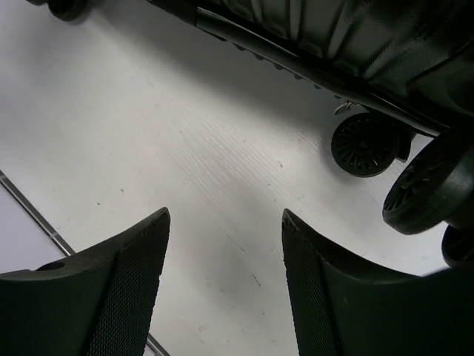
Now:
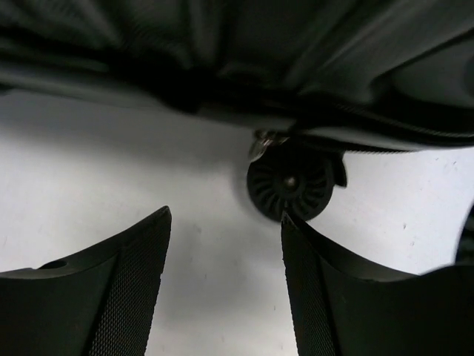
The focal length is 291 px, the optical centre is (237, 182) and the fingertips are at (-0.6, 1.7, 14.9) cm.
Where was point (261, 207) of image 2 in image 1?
[337, 157]
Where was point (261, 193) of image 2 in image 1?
[341, 147]
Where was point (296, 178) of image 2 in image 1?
[368, 143]
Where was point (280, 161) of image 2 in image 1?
[360, 128]
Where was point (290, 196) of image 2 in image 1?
[361, 154]
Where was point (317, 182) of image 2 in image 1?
[383, 149]
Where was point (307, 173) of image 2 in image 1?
[379, 141]
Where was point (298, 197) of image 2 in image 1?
[366, 156]
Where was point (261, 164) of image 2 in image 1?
[346, 126]
